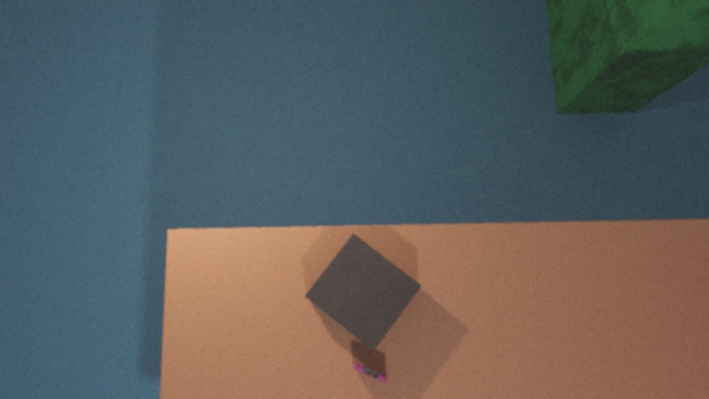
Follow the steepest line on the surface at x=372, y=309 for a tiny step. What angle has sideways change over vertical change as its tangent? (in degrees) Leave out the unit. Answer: 90
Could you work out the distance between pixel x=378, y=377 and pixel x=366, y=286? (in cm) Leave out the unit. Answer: 13.7
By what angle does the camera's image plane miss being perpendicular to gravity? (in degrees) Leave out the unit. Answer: 11
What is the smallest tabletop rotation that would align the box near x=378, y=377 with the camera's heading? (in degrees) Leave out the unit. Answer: 67
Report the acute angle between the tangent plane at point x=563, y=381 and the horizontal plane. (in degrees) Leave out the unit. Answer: 0
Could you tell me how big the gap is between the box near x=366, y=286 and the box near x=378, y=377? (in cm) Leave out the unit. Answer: 2.9
